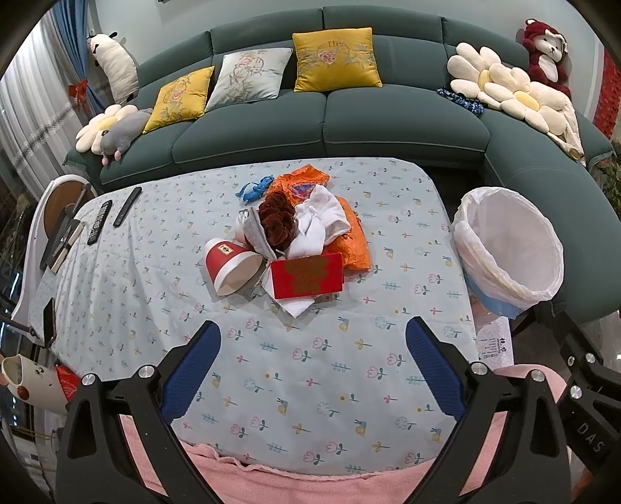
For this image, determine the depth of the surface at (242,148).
Close to 0.877 metres.
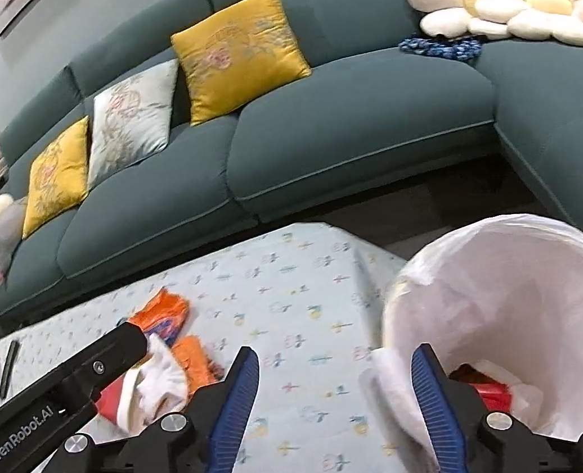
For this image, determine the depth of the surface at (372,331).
Close to 0.335 metres.
